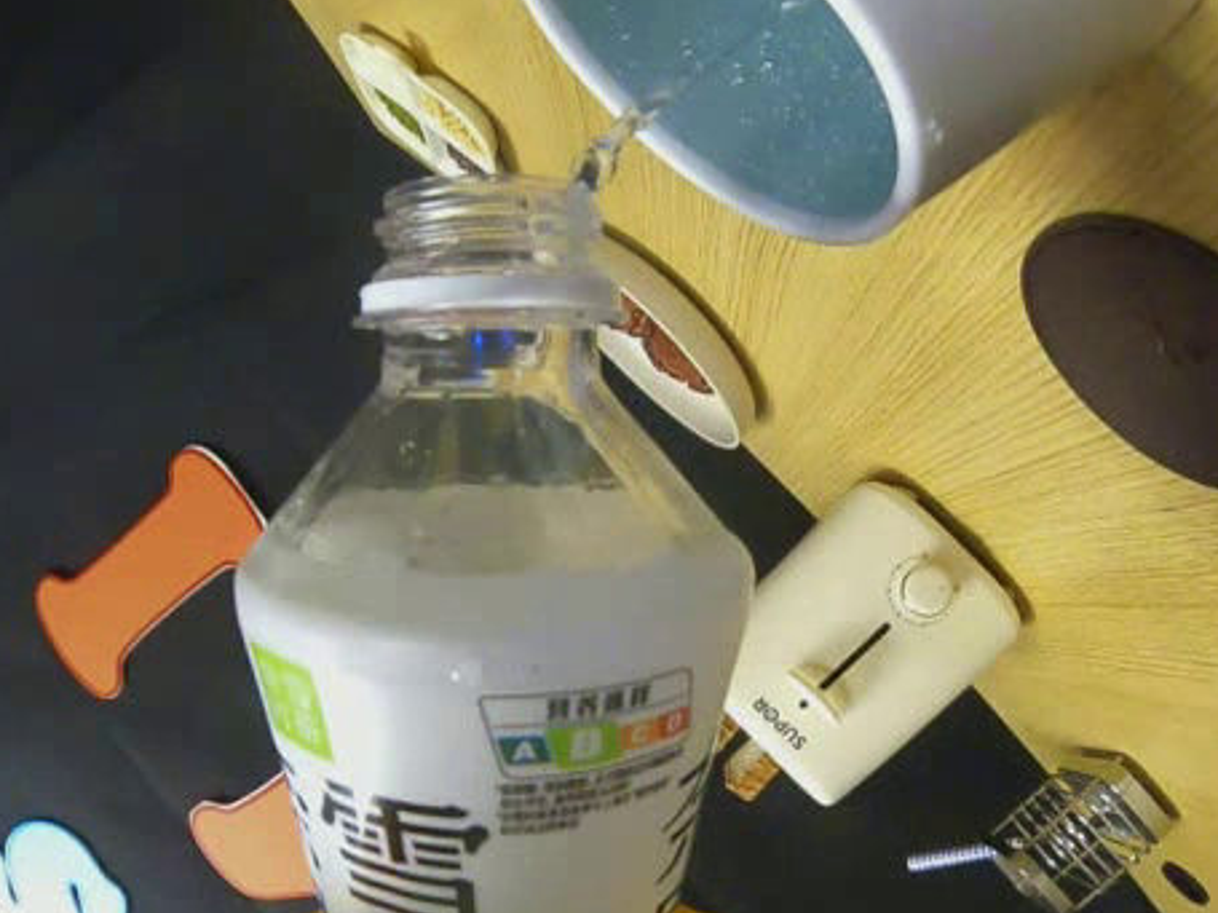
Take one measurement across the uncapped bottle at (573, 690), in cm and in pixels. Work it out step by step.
Actual size: about 5.2 cm
Edge pixels: (279, 754), (737, 655)
Size in the image = sqrt((737 - 279)^2 + (754 - 655)^2) = 469 px
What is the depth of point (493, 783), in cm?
8.5
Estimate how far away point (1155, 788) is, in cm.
39.3
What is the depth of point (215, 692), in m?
0.78
